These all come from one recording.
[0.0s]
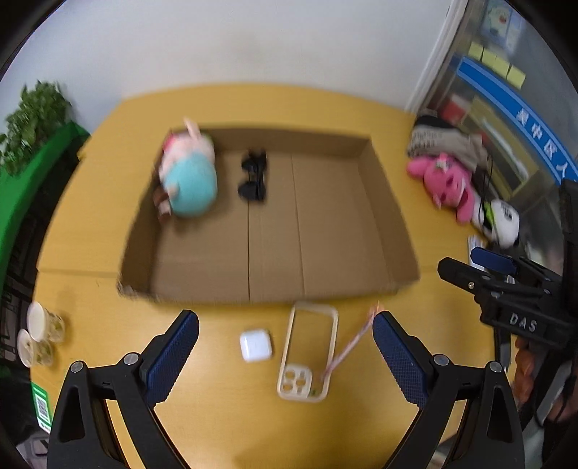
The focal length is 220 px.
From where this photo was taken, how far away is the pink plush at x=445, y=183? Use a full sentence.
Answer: Measured from the camera, the pink plush at x=445, y=183 is 44.5 centimeters away.
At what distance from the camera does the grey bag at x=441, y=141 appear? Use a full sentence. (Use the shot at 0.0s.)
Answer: Relative to the camera, the grey bag at x=441, y=141 sits at a depth of 49.8 centimeters.
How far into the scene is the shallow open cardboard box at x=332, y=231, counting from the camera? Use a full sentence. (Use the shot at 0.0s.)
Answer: The depth of the shallow open cardboard box at x=332, y=231 is 40.9 centimeters.
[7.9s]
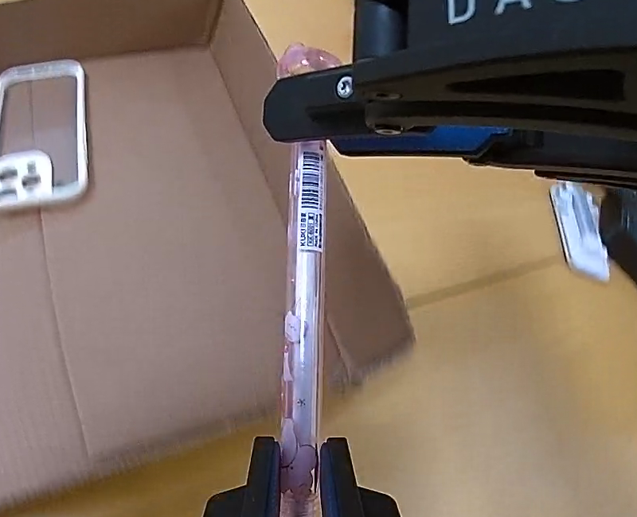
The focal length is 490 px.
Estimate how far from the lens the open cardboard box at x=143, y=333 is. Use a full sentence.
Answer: The camera's distance to the open cardboard box at x=143, y=333 comes out to 28.0 centimeters.
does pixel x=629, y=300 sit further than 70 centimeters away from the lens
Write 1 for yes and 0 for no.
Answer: 0
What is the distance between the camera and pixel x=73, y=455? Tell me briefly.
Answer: The distance between the lens and pixel x=73, y=455 is 23.0 centimeters.
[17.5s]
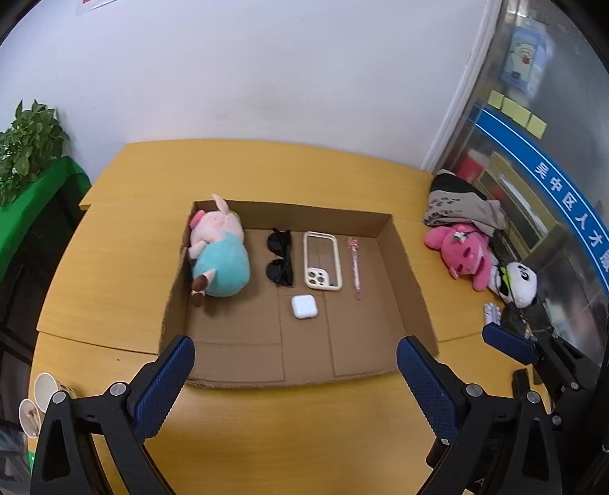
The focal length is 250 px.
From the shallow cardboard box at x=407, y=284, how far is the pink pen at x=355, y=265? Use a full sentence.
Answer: Taking depth into account, the shallow cardboard box at x=407, y=284 and the pink pen at x=355, y=265 are 12.5 centimeters apart.
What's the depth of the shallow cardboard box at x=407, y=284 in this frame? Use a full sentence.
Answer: The photo places the shallow cardboard box at x=407, y=284 at a depth of 47.6 centimeters.
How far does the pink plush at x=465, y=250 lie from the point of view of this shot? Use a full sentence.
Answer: Relative to the camera, the pink plush at x=465, y=250 sits at a depth of 55.6 centimeters.
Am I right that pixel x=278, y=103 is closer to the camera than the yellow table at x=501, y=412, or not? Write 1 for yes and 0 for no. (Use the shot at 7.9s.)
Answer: 1
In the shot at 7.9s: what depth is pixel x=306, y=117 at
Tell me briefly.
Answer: The z-distance from the camera to pixel x=306, y=117 is 12.6 centimeters.
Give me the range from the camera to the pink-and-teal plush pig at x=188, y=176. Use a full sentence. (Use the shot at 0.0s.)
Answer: The camera depth at the pink-and-teal plush pig at x=188, y=176 is 30.6 centimeters.
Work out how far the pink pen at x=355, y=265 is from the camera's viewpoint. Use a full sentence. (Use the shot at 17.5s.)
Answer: The distance from the camera to the pink pen at x=355, y=265 is 54.0 centimeters.
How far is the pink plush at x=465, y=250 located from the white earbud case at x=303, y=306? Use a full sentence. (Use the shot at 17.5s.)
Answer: Going straight from the pink plush at x=465, y=250 to the white earbud case at x=303, y=306 covers 46.1 centimeters.
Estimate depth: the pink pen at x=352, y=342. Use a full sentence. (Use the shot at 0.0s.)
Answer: The photo places the pink pen at x=352, y=342 at a depth of 32.1 centimeters.
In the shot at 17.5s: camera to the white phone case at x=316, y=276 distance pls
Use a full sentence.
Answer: The distance between the lens and the white phone case at x=316, y=276 is 49.8 centimeters.
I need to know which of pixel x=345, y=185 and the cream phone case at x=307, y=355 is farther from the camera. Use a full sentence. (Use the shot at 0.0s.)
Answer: Of pixel x=345, y=185 and the cream phone case at x=307, y=355, the camera is farther from pixel x=345, y=185.
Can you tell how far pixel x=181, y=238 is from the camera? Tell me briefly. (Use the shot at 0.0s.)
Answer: Pixel x=181, y=238 appears at a camera distance of 35.8 centimeters.
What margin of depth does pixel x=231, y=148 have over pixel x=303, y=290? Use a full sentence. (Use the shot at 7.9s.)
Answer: The distance from the camera to pixel x=231, y=148 exceeds that to pixel x=303, y=290 by 24.4 centimeters.
